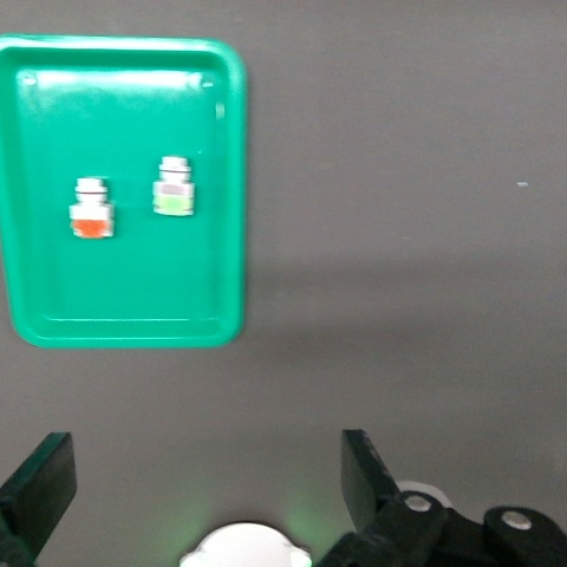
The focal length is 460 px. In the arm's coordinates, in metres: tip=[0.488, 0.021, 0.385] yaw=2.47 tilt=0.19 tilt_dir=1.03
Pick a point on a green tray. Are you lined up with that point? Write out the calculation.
Green tray: at (129, 284)
Where the gripper would land: (221, 254)
Offset right in the image ~ -0.111 m
Offset up in the image ~ -0.034 m
Image right, in the arm's axes = (cos(yaw), sin(yaw)) = (cos(2.47), sin(2.47)) = (-0.783, 0.622)
Image up, in the arm's axes = (-sin(yaw), cos(yaw)) = (-0.622, -0.783)
Move = offset right * image right + offset up * image up = -0.111 * (-0.783, 0.622) + (-0.034) * (-0.622, -0.783) = (0.108, -0.042) m
New position = tip + move = (0.488, 0.021) + (0.108, -0.042) = (0.596, -0.021) m
Distance to move = sqrt(0.108**2 + (-0.042)**2) = 0.116 m
Lined up (within 0.02 m)? 0.116 >= 0.02, so no
